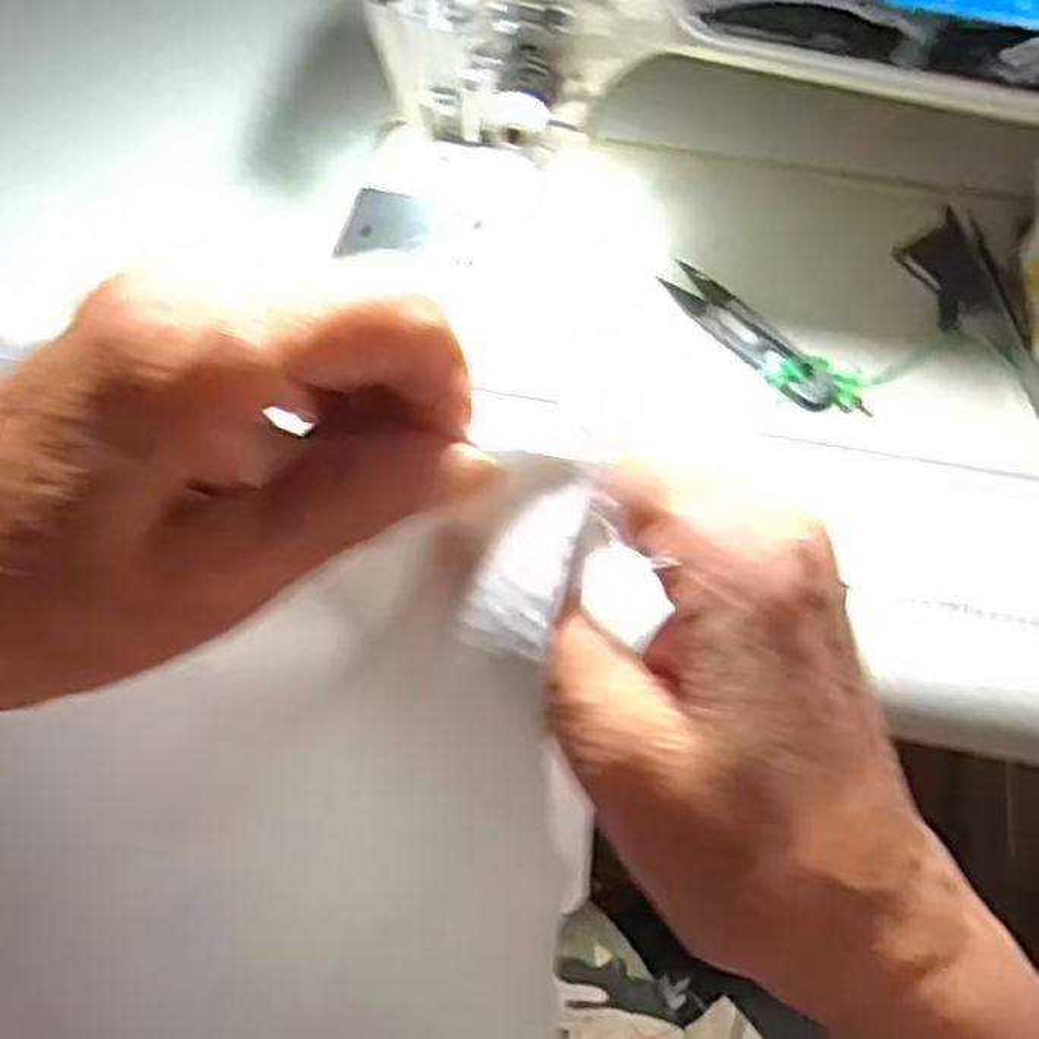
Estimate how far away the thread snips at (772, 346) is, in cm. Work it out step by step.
Edges: (662, 278), (866, 415)
Actual size ≈ 11.0 cm
Apparent size = sqrt((866 - 662)^2 + (415 - 278)^2) = 246 px
Focal length ≈ 970 px
Distance = focal length * actual size / apparent size = 970 * 11.0 / 246 = 43.4 cm
